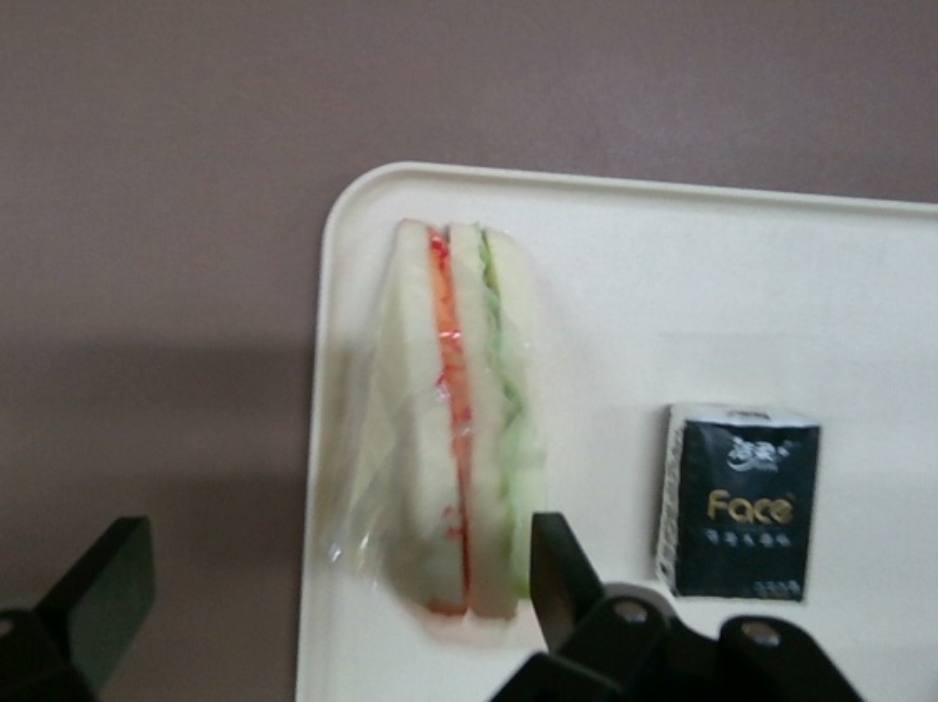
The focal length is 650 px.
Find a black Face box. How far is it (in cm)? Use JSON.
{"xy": [739, 483], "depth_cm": 25.6}
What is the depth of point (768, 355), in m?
0.277
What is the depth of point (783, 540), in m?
0.257
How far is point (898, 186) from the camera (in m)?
0.272
